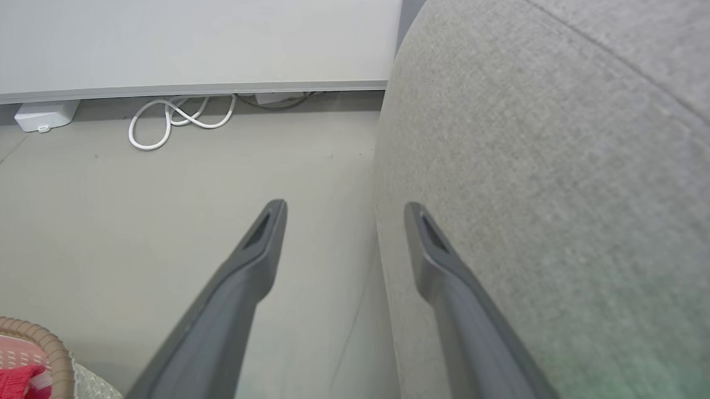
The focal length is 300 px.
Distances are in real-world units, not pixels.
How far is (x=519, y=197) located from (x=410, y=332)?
120 mm

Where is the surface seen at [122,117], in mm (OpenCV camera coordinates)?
(-474, -167, 587)

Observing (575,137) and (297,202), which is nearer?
(575,137)

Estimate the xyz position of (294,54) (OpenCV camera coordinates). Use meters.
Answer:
(-0.105, -0.251, 0.513)

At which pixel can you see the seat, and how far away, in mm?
[572, 190], 83 mm

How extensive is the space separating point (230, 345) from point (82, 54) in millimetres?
648

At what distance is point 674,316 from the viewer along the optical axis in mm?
58

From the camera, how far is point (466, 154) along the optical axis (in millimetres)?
126

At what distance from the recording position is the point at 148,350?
0.32 meters

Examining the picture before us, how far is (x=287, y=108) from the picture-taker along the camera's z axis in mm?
624

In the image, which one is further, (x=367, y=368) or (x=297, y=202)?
(x=297, y=202)

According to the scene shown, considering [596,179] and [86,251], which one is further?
[86,251]

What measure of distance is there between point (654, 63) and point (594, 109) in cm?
1.9

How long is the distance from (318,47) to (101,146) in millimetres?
437

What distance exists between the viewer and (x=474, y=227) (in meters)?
0.12

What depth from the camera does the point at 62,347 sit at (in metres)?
0.19

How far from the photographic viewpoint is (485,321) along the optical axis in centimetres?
6.4

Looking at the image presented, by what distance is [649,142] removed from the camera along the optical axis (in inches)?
2.82
